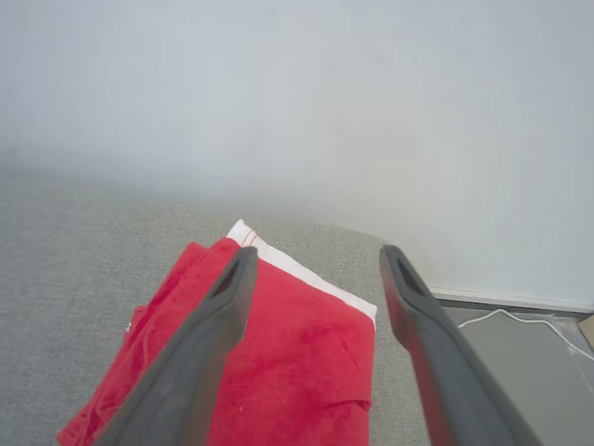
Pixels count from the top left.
[request] How much distance separates the camera from the spot at (137, 75)?
A: 14 inches
B: 4 inches
C: 7 inches
[reply] A: 14 inches
[request] Depth to the spot at (470, 87), please.
A: 13 inches
B: 9 inches
[reply] A: 13 inches
[request] From this vantage point, how far off is the spot at (26, 48)?
A: 8 inches
B: 13 inches
[reply] B: 13 inches
[request] Depth estimate for the spot at (577, 154), please.
A: 26 inches
B: 69 inches
C: 42 inches
D: 16 inches
[reply] D: 16 inches
[request] camera to the spot at (96, 135) distance pls
A: 4 inches
B: 2 inches
C: 16 inches
D: 8 inches
[reply] C: 16 inches
[request] Is it the spot at (186, 344) or the spot at (249, 57) that's farther from the camera?
A: the spot at (186, 344)
B: the spot at (249, 57)
[reply] B: the spot at (249, 57)
[request] Estimate the true distance between the spot at (186, 344) and the spot at (577, 154).
A: 22 inches
B: 6 inches
C: 12 inches
[reply] A: 22 inches
